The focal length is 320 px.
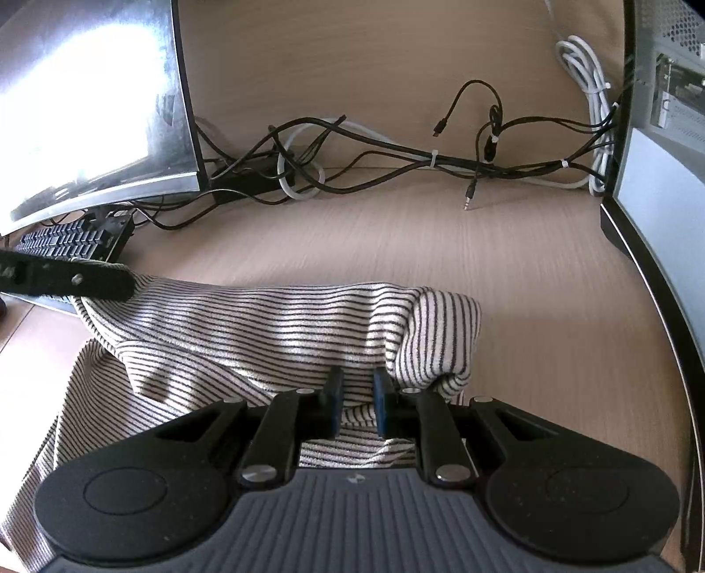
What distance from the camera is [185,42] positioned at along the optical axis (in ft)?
1.034

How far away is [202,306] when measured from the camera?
0.160 metres

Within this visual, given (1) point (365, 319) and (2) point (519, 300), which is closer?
(1) point (365, 319)

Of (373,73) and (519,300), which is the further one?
(373,73)

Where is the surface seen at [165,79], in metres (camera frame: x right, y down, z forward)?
(-0.139, -0.163, 0.177)

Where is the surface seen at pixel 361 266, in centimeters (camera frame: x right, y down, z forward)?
(0.8, -2.6, 27.5)

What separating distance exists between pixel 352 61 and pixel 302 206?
0.183 m

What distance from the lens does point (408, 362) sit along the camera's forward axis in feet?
0.427

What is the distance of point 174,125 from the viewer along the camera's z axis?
201 millimetres

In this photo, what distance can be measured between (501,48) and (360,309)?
32.6 centimetres

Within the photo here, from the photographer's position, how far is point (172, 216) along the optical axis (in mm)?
405

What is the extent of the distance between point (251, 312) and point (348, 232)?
177 millimetres

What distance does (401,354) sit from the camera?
134 millimetres

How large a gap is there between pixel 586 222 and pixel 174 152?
15.73 inches

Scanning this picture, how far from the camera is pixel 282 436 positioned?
0.069 meters

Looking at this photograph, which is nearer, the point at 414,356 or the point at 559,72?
the point at 414,356

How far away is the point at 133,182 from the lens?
0.811 feet
